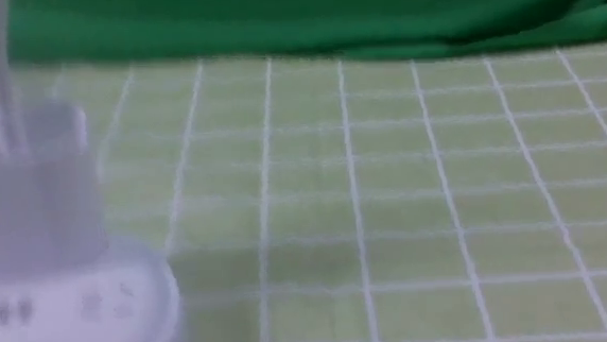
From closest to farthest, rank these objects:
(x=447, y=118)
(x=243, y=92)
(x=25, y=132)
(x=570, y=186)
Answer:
1. (x=25, y=132)
2. (x=570, y=186)
3. (x=447, y=118)
4. (x=243, y=92)

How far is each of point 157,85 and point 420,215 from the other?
23.6 centimetres

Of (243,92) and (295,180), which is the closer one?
(295,180)

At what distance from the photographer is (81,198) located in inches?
16.09

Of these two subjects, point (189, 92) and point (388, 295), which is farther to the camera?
point (189, 92)

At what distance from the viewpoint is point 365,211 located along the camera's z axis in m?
0.498

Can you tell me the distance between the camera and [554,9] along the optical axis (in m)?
0.662

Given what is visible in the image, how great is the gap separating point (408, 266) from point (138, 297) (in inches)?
5.17

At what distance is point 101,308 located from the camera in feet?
1.285

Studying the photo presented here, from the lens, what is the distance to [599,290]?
429mm

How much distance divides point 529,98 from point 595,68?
0.060m

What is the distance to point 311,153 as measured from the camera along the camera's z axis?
55.3 cm

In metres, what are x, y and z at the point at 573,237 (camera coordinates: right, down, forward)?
(0.130, 0.032, 0.466)

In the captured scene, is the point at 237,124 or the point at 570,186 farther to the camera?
the point at 237,124

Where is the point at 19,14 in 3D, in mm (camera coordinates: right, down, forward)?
(-197, -109, 664)

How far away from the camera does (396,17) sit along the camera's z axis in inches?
26.31

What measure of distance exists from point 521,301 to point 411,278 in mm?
51

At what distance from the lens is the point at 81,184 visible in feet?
1.335

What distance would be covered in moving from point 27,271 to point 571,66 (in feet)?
1.256

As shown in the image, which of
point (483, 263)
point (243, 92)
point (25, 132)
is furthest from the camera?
point (243, 92)

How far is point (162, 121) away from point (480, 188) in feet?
0.677

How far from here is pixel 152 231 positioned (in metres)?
0.495

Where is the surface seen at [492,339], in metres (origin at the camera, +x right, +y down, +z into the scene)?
(0.080, 0.071, 0.407)
